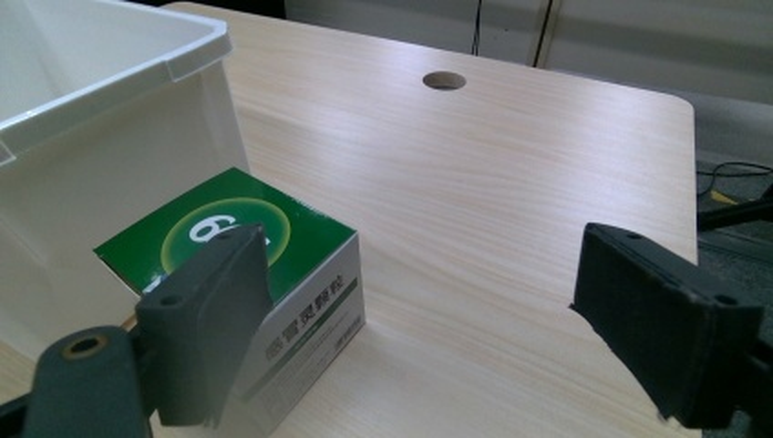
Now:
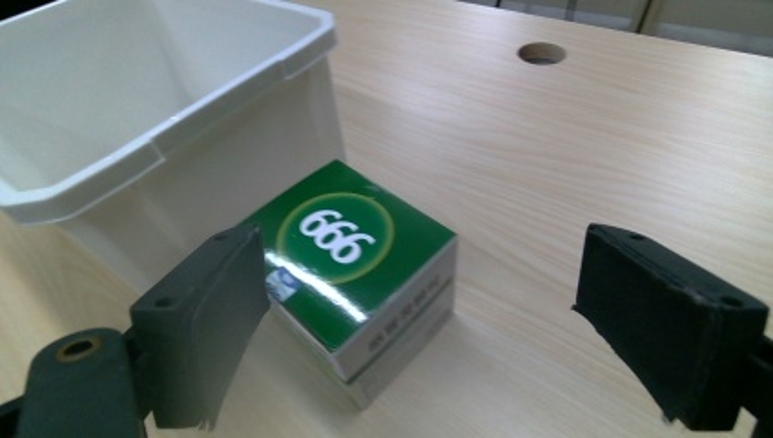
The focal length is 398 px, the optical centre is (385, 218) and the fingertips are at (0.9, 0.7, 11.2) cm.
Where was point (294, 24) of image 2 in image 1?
[183, 31]
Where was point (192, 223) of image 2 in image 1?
[55, 237]
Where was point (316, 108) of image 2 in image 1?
[211, 117]
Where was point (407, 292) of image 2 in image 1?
[305, 292]
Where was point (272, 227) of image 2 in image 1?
[160, 235]
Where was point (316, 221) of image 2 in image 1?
[207, 227]
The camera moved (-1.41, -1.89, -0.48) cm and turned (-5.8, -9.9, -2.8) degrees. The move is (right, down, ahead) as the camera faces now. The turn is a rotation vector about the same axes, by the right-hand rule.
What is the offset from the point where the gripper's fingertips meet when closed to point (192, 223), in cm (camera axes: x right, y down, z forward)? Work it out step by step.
Same point in image 1: (55, 237)
Lens distortion: small
Corrected for the turn = (55, 237) rotated by (5.8, 9.9, 2.8) degrees = (157, 184)
Parallax in y = 184 - 223 = -39 px
Pixels from centre = 184 - 218 = -34 px
Depth = (focal length * move down - pixels from centre * move ahead) / parallax = (398 * (-1.89) - (-34) * (-0.48)) / (-39) = (-752.22 - 16.32) / (-39) = -768.54 / (-39) = 19.7 cm
Right of the camera = (x - centre x) * depth / focal length = (192 - 385) * 19.7 / 398 = -9.6 cm
Down from the camera = (y - centre y) * depth / focal length = (223 - 218) * 19.7 / 398 = 0.2 cm
From the fingertips = (right, down, depth) - fingertips = (-9.6, 0.2, 19.7) - (0.9, 0.7, 11.2) = (-10.5, -0.5, 8.5) cm
Between the fingers? no
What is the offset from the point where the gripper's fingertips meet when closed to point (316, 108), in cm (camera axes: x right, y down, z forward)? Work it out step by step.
Same point in image 1: (211, 117)
Lens distortion: small
Corrected for the turn = (211, 117) rotated by (5.8, 9.9, 2.8) degrees = (290, 73)
Parallax in y = 73 - 108 = -35 px
Pixels from centre = 73 - 218 = -145 px
Depth = (focal length * move down - pixels from centre * move ahead) / parallax = (398 * (-1.89) - (-145) * (-0.48)) / (-35) = (-752.22 - 69.6) / (-35) = -821.82 / (-35) = 23.5 cm
Right of the camera = (x - centre x) * depth / focal length = (316 - 385) * 23.5 / 398 = -4.1 cm
Down from the camera = (y - centre y) * depth / focal length = (108 - 218) * 23.5 / 398 = -6.5 cm
From the fingertips = (right, down, depth) - fingertips = (-4.1, -6.5, 23.5) - (0.9, 0.7, 11.2) = (-5.0, -7.2, 12.3) cm
Between the fingers? no
